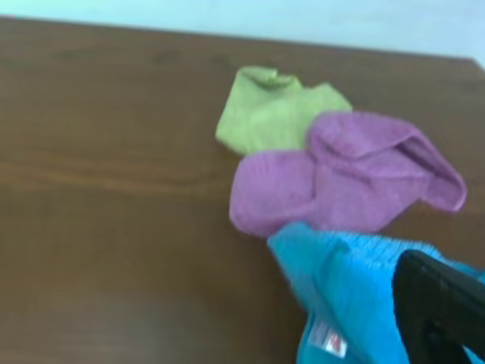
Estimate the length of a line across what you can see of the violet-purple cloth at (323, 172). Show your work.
True size ≈ 22.5 cm
Endpoints: (234, 176), (451, 168)
Size in pixels = √((451 - 234)² + (176 - 168)²) = 217 px
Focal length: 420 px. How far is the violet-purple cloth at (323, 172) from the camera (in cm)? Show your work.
Distance = focal length · true size / size in pixels = 420 · 22.5 / 217 = 43.5 cm
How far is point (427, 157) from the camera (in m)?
0.427
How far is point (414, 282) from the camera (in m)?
0.084
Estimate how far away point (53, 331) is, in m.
0.310
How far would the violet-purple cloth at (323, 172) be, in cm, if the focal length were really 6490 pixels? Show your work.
Distance = focal length · true size / size in pixels = 6490 · 22.5 / 217 = 672.9 cm
